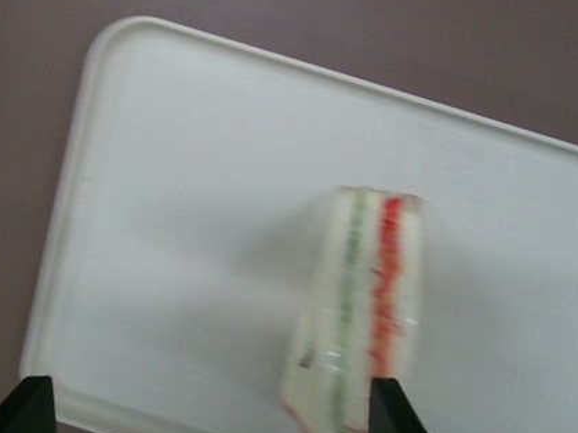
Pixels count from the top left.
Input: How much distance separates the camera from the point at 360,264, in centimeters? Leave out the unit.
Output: 29.5
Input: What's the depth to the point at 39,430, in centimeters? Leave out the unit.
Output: 13.6
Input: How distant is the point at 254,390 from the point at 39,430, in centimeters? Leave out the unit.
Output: 22.9
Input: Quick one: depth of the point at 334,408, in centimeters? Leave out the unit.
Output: 28.6
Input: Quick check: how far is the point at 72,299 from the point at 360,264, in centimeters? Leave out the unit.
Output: 18.9
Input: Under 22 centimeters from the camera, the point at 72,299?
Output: No
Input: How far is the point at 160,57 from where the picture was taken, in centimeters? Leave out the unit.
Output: 31.1
